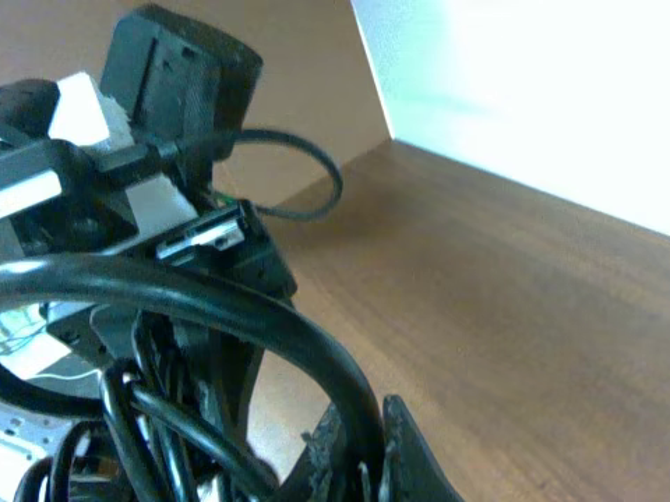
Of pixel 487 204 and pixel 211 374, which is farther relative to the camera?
pixel 487 204

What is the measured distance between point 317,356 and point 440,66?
2.920 ft

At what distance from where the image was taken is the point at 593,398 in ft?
1.581

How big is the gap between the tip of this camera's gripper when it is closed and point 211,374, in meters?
0.099

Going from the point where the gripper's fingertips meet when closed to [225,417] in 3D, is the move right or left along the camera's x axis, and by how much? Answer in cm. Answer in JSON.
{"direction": "left", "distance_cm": 5.0}

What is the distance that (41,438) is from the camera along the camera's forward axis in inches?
16.26

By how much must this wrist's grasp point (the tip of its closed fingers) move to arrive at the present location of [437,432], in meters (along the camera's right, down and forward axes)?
(0.111, 0.177, 0.423)

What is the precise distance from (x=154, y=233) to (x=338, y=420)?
0.155 m

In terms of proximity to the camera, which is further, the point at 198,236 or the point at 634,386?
the point at 634,386

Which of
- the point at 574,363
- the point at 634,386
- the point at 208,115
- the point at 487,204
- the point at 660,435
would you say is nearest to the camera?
the point at 208,115

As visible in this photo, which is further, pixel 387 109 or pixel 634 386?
pixel 387 109

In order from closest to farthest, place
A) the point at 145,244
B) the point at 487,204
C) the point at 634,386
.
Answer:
the point at 145,244, the point at 634,386, the point at 487,204

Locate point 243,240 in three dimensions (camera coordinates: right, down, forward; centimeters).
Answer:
(-4.2, -0.5, 21.5)

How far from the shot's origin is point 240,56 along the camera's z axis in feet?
0.775

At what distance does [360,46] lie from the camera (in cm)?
101.9

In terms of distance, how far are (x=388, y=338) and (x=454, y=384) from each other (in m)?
0.125

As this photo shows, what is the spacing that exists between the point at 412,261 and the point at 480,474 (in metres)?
0.372

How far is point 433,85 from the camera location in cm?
90.3

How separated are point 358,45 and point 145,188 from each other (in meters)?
0.949

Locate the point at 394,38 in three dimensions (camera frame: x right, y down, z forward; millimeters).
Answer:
(123, -440, 926)

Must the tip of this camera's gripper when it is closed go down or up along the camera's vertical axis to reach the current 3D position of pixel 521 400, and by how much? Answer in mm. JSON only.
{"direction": "down", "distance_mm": 140}

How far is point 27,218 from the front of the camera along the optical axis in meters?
0.149

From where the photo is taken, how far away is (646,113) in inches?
21.90

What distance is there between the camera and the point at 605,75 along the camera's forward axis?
22.80 inches

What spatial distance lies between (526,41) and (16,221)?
2.330 feet

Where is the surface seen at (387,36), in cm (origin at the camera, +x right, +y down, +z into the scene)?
(11.1, -45.2, 94.6)

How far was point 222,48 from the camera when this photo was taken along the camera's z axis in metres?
0.229
